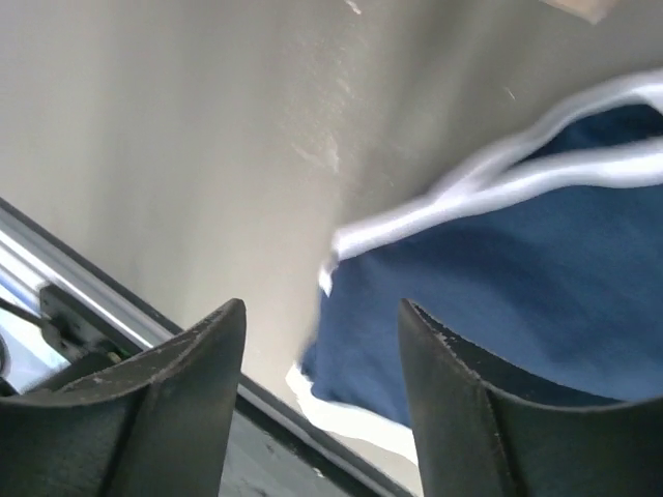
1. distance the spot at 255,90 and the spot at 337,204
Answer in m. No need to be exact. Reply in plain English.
The Euclidean distance from the spot at 255,90 to the spot at 337,204 measures 0.07 metres.
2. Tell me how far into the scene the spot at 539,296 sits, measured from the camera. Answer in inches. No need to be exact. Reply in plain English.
Relative to the camera, the spot at 539,296 sits at a depth of 6 inches.
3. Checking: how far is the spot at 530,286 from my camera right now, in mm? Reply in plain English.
The estimated depth of the spot at 530,286 from the camera is 160 millimetres.
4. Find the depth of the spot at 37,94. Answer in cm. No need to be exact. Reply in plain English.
The camera is separated from the spot at 37,94 by 26 centimetres.
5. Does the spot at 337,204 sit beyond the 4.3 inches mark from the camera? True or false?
True
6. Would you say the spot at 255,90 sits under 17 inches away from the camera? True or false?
True
